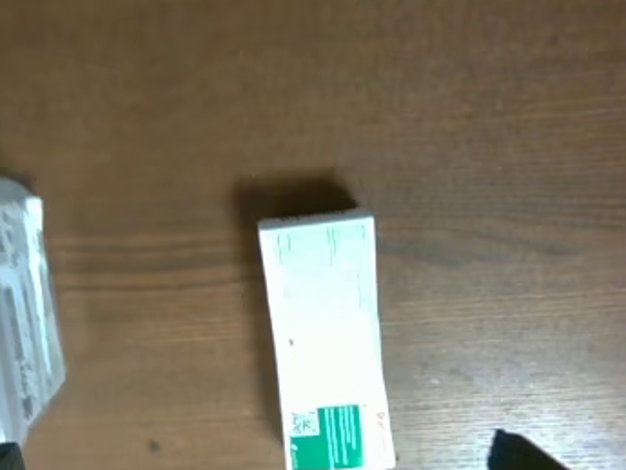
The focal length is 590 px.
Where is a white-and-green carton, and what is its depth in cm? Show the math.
Pixel: (318, 249)
Opposite edges: (277, 350), (380, 339)
Size in pixels = sqrt((380 - 277)^2 + (350 - 339)^2) = 104 px
Real size ≈ 4.6 cm
Distance from the camera = focal length * real size / size in pixels = 590 * 4.6 / 104 = 26.1 cm
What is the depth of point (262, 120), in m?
0.281
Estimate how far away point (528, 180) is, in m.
0.280
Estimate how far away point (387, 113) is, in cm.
27.8
